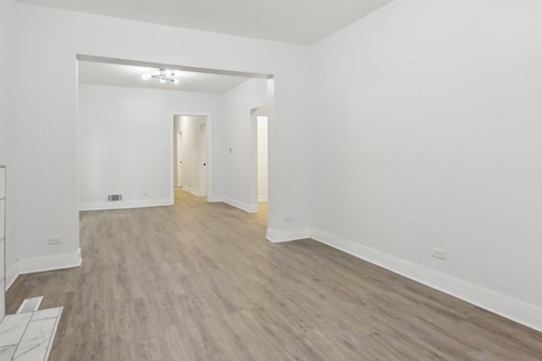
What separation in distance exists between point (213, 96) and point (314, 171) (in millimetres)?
4286

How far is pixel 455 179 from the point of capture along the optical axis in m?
2.78

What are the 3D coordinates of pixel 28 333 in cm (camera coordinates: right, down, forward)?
(-163, 103, 193)

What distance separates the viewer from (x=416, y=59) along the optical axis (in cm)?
304

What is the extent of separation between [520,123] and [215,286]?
2.76 meters

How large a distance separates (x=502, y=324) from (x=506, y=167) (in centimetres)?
114

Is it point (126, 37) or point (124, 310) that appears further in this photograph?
point (126, 37)

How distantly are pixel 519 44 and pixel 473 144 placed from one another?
772 mm

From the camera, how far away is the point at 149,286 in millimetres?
2758

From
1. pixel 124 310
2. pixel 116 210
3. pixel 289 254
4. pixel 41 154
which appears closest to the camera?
pixel 124 310

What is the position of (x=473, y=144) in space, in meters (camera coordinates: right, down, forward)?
(1.65, -0.30, 2.64)

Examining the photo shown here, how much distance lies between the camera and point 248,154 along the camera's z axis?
21.3 ft

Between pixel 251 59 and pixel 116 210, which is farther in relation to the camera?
pixel 116 210

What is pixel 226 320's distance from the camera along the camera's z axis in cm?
224

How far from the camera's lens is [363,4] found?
10.7 ft

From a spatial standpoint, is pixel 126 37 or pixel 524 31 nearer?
pixel 524 31

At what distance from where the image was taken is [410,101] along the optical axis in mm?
3116

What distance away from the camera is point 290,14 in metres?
3.40

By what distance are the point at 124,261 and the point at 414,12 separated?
13.2 feet

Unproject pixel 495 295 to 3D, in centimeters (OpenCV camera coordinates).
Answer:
(172, 89, 255)

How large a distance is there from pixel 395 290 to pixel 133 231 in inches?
150

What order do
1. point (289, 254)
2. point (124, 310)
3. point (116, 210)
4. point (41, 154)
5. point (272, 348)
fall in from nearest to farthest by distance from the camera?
point (272, 348)
point (124, 310)
point (41, 154)
point (289, 254)
point (116, 210)

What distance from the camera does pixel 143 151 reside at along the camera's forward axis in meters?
6.88
